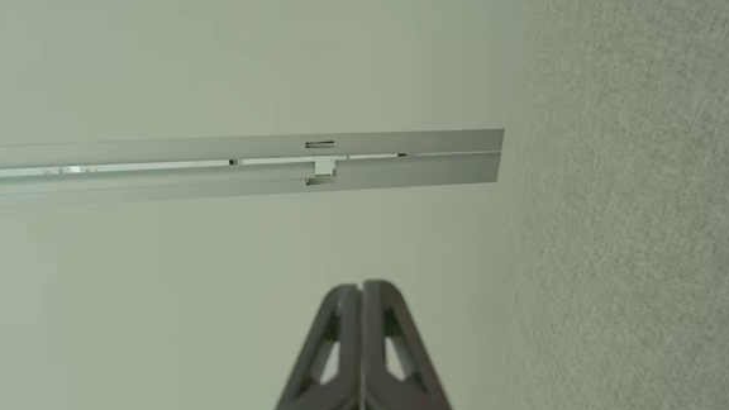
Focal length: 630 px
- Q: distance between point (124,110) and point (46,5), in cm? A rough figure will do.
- 13 cm
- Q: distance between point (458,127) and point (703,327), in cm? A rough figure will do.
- 58 cm
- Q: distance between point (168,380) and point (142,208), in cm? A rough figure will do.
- 27 cm
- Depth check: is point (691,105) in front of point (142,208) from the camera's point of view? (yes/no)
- Yes
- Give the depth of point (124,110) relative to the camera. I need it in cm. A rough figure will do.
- 70 cm
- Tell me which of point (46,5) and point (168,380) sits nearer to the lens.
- Point (46,5)
